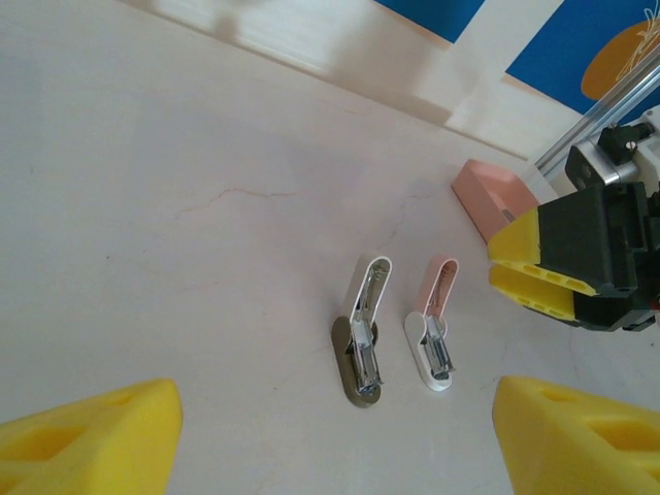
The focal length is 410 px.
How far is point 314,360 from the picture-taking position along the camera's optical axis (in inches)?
11.71

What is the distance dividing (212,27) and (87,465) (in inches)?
23.95

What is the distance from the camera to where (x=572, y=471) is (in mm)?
65

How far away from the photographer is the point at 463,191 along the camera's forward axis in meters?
0.580

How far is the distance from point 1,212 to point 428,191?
18.23 inches

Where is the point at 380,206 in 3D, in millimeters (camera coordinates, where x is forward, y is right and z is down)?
(474, 58, -47)

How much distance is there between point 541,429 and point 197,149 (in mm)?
376

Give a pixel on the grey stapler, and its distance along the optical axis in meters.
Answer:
(363, 345), 0.302 meters

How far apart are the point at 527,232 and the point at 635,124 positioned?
11.4 cm

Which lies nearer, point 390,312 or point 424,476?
point 424,476

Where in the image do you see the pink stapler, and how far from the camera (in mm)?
(433, 328), 352 mm

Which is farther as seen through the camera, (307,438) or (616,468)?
(307,438)

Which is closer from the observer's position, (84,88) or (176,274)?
(176,274)

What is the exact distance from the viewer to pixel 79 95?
1.167 feet

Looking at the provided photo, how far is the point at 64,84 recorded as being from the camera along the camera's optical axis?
0.356 m

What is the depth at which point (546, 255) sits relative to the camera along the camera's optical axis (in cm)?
22.7

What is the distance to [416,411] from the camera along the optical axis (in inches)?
12.27

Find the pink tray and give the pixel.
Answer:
[495, 195]

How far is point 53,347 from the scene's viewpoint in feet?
0.728

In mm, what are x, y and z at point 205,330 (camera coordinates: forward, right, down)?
(272, -84, 56)
